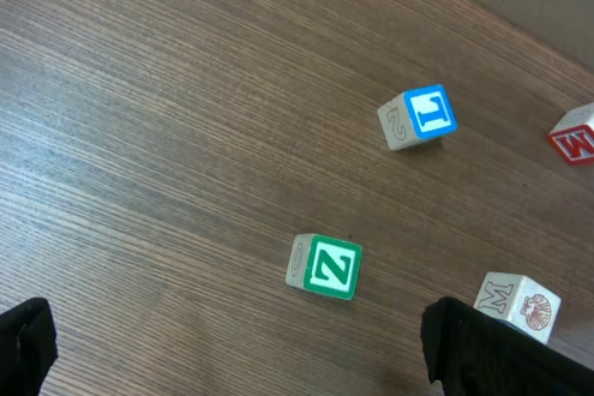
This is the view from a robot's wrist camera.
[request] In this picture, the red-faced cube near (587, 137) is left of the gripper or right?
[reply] Right.
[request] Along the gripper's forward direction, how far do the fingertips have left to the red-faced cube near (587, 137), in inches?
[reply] 7.2 in.
